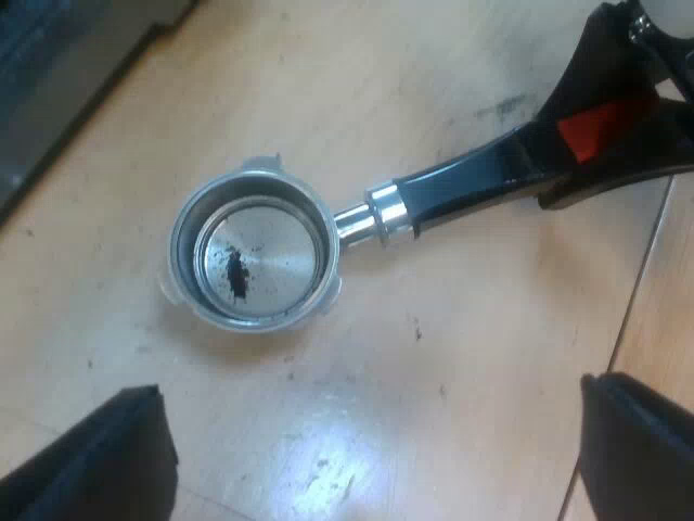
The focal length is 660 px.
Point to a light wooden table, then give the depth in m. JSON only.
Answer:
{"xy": [434, 358], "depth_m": 0.276}

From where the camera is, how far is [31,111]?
255mm

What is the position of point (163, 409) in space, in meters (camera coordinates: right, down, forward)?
(-0.034, 0.024, 0.118)

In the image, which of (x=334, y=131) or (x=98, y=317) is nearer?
(x=98, y=317)

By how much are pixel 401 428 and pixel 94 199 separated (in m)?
0.160

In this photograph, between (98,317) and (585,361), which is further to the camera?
(585,361)

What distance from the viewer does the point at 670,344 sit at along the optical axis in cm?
29.5

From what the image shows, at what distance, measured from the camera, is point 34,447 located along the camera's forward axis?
24.0 cm

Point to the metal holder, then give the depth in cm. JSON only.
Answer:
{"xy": [258, 261], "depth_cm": 26.1}

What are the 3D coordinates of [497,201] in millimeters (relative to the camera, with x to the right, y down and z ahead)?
(57, -31, 268)

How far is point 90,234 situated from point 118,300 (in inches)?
1.25

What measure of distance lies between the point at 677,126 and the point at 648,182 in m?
0.097

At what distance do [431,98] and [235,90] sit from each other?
9.5cm

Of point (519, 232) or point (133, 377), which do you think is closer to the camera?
point (133, 377)

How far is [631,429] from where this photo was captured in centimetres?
9.9

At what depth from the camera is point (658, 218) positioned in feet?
1.051

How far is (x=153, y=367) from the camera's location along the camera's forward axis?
257mm

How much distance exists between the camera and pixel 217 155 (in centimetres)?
29.7

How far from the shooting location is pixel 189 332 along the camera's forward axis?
0.264m
